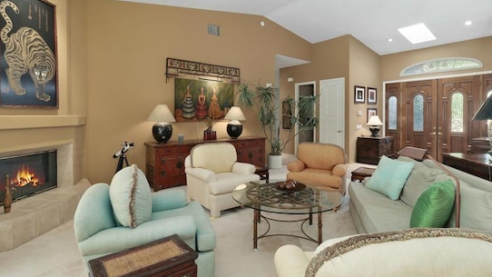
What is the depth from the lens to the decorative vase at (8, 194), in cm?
277.3
